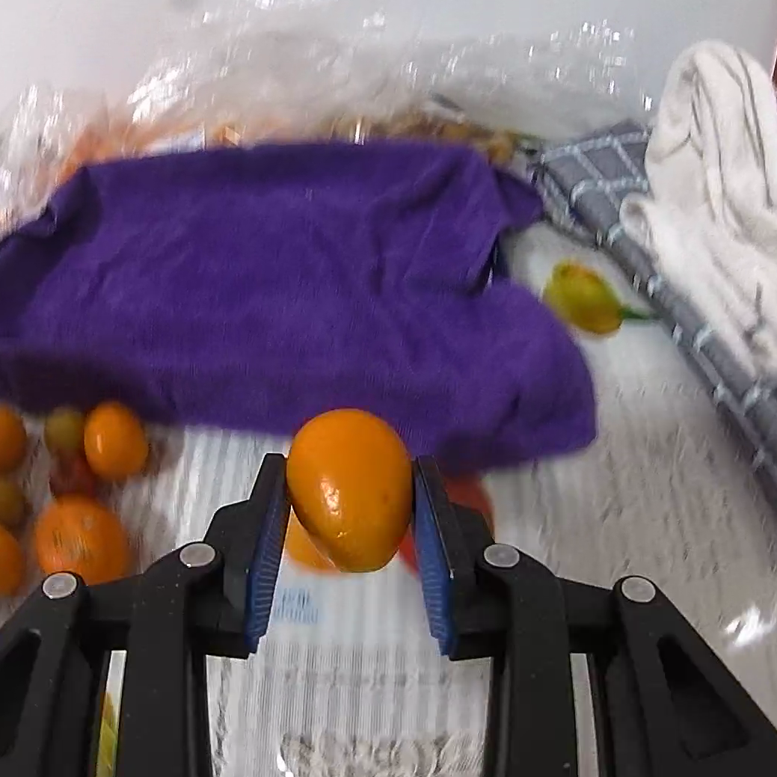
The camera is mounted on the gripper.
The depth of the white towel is 19 cm.
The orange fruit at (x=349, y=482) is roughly 3 cm across.
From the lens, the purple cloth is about 26 cm away.
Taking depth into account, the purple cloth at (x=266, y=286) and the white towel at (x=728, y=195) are 28 cm apart.
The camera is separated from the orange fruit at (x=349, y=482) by 10 cm.
